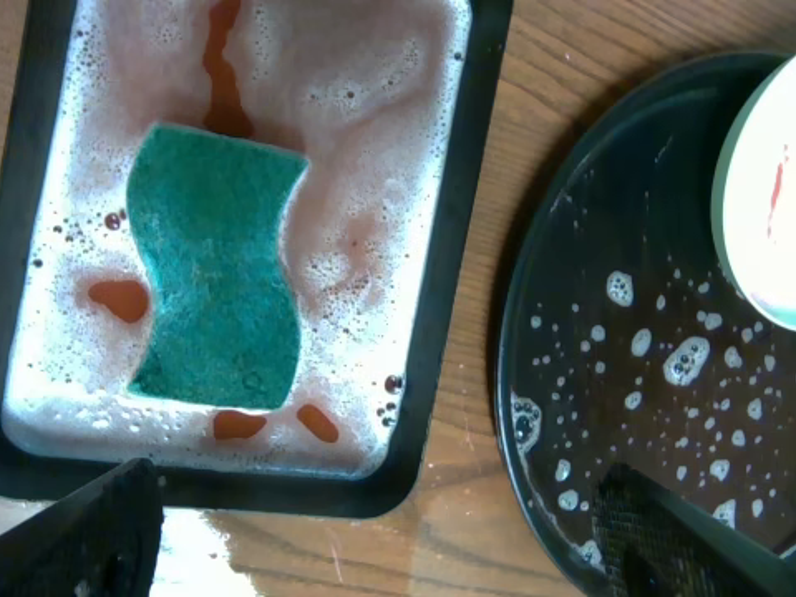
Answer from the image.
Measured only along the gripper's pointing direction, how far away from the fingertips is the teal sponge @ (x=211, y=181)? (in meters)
Around 0.152 m to go.

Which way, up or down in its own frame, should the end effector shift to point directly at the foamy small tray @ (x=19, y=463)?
Move the gripper down.

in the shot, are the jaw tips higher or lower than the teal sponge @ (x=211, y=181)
The jaw tips are lower in the shot.

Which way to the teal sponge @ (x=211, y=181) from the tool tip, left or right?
Left!

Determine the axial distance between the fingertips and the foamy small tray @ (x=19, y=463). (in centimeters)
Around 9.4 cm forward.

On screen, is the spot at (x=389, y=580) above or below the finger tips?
In the photo, the spot at (x=389, y=580) is below the finger tips.

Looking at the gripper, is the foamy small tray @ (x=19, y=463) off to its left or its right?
Hmm, left.

